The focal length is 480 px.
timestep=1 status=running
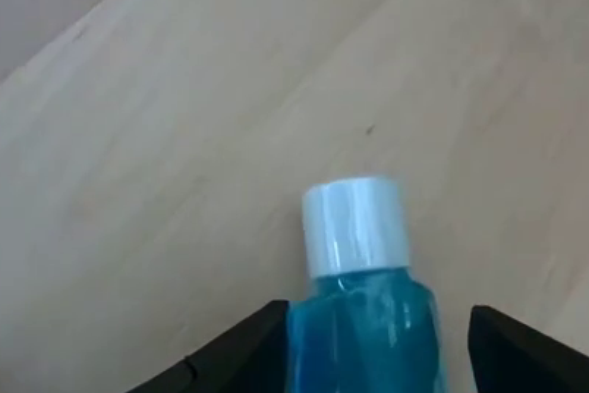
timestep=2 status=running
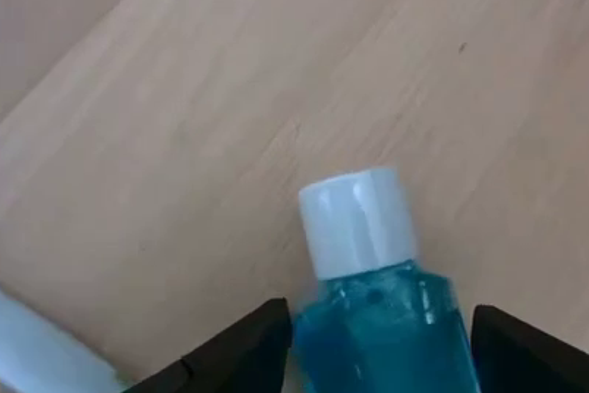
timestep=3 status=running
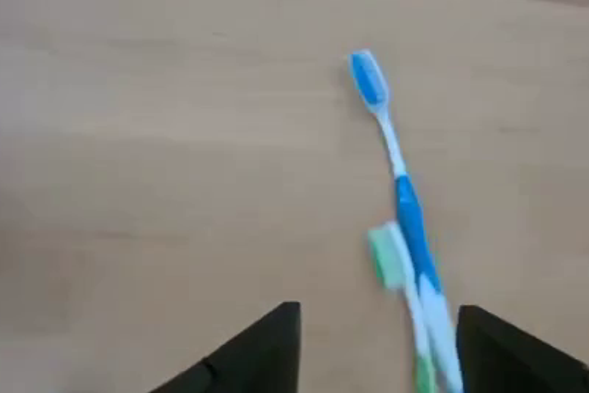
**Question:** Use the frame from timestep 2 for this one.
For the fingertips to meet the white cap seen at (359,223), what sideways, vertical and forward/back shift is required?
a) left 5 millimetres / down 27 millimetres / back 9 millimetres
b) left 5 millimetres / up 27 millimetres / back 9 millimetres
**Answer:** b)

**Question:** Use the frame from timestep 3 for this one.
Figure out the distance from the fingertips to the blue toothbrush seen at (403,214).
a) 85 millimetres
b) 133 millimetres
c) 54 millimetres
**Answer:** b)

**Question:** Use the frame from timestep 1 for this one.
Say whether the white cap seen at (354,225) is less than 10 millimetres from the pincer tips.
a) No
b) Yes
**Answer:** a)

